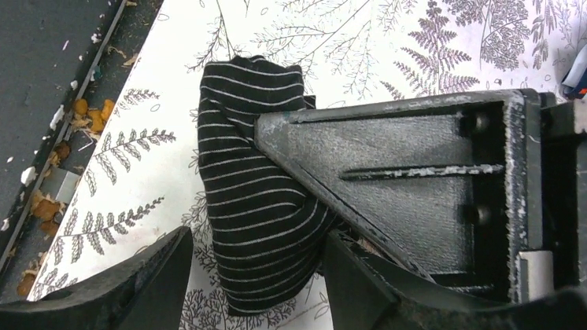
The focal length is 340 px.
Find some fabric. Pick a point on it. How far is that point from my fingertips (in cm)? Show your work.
Where the fingertips would meet: pixel (254, 234), depth ~ 14.9 cm
Fabric: pixel (271, 221), depth ~ 12.4 cm
Forward = object depth - fingertip depth = 12.4 - 14.9 = -2.5 cm
Right of the fingertips ~ 0.6 cm
Down from the fingertips ~ -0.8 cm
Straight-line distance = sqrt(forward**2 + right**2 + down**2) = sqrt((-2.5)**2 + 0.6**2 + (-0.8)**2) = 2.7 cm
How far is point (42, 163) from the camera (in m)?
0.14
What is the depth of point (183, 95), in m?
0.16
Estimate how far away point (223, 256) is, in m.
0.13
